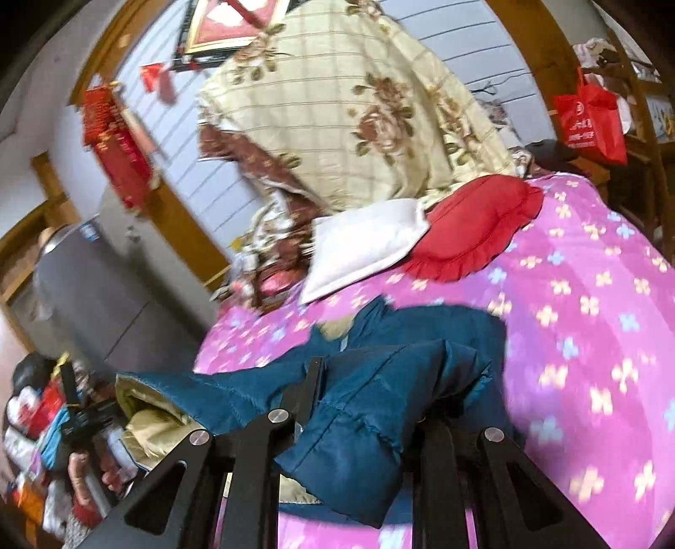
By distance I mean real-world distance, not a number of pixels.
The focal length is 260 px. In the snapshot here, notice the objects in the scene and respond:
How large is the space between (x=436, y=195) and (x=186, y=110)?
1.207m

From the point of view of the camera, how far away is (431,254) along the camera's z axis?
1.790ft

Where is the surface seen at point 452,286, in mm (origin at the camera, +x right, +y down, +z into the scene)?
(230, -26, 496)

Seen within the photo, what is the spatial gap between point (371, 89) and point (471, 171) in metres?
0.414

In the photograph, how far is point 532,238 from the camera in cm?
43.5

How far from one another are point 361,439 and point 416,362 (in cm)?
3.7

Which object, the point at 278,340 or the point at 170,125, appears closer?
the point at 278,340

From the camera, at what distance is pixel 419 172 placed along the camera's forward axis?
0.815 metres

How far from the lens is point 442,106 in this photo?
0.575m

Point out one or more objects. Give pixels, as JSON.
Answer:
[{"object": "jacket", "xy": [422, 338]}, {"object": "pink cover", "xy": [591, 317]}]

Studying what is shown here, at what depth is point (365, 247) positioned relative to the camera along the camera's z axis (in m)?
0.692

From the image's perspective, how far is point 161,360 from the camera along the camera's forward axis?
4.158 feet

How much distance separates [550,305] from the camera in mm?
317

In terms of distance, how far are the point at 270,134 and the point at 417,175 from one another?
1.799 feet

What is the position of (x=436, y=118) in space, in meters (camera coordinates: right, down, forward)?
(0.321, -0.605, 0.671)

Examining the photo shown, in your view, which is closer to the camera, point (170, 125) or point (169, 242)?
point (170, 125)

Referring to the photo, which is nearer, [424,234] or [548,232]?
[548,232]

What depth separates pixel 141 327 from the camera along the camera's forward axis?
1194 mm
